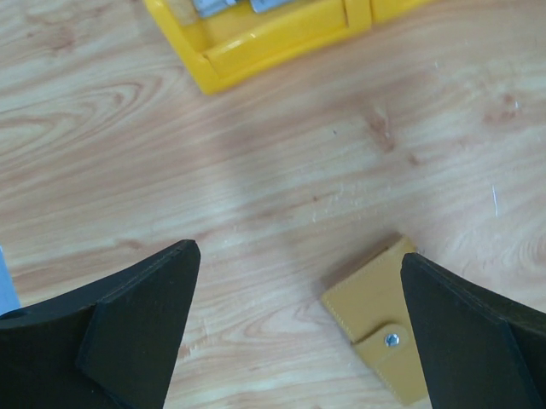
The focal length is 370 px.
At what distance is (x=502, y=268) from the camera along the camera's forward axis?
25.8 cm

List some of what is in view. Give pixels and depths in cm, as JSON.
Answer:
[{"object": "card holder", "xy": [370, 307], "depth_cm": 25.4}]

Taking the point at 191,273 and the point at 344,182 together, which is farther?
the point at 344,182

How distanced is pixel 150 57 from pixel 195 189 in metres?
0.106

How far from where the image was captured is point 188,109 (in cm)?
28.4

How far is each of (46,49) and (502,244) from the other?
0.377m

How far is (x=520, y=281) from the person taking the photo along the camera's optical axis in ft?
0.844

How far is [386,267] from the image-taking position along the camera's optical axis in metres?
0.252

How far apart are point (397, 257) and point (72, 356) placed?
217mm

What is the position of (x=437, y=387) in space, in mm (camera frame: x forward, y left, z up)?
(106, -49, -55)

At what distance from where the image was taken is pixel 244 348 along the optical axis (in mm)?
292

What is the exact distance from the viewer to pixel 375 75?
262 millimetres

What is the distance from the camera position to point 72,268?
308mm

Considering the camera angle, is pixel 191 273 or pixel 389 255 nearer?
pixel 191 273

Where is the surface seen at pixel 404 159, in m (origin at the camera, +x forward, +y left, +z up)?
(0.263, -0.096, 0.033)

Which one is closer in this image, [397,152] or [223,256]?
[397,152]

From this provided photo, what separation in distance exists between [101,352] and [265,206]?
0.662ft

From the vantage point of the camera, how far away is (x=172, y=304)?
12.9cm
